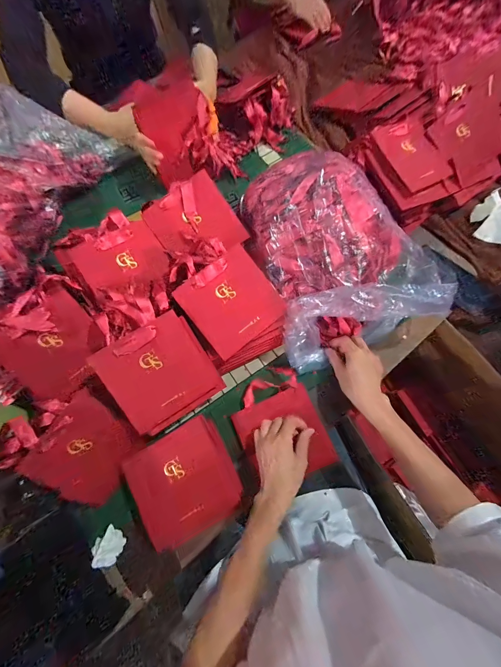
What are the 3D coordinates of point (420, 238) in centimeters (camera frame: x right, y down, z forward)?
(35.9, -20.0, 58.1)

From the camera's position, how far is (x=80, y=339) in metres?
0.46

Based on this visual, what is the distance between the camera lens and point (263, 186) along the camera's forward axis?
510mm

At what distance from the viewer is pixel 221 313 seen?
17.66 inches

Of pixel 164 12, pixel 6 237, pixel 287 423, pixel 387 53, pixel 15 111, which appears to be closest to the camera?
pixel 287 423

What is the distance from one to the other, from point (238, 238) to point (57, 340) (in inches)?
13.61

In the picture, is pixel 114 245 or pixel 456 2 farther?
pixel 456 2

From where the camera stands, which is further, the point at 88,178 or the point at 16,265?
the point at 88,178

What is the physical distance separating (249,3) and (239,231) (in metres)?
0.83

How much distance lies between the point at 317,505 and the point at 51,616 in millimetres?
448

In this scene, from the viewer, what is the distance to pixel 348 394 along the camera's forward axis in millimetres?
467

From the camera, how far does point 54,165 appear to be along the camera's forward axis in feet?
1.90

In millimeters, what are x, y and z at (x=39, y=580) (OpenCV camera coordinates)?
(-325, 381, 425)

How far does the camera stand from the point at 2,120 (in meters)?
0.55

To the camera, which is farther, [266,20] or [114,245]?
[266,20]

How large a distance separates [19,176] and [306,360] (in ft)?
2.17

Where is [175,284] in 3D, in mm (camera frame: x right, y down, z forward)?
(-128, -84, 469)

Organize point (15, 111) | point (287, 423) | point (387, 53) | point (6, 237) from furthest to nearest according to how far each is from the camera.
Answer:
point (387, 53) > point (15, 111) > point (6, 237) > point (287, 423)

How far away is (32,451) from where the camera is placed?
412 millimetres

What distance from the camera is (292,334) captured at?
0.47m

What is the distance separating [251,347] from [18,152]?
602mm

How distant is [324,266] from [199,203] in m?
0.25

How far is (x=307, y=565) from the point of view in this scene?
1.218ft
